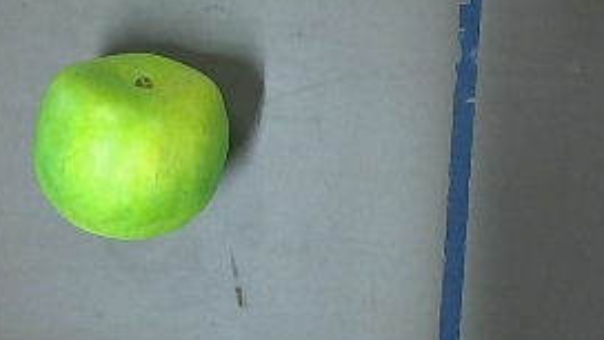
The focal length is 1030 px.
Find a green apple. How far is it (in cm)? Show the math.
Pixel: (134, 125)
Edge pixels: (34, 146), (227, 146)
Size in pixels = 227 - 34 = 193 px
True size ≈ 7.8 cm
Distance from the camera = focal length · true size / size in pixels = 1030 · 7.8 / 193 = 41.6 cm
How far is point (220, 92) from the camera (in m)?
0.481
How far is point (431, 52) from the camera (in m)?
0.474
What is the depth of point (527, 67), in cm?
47.2
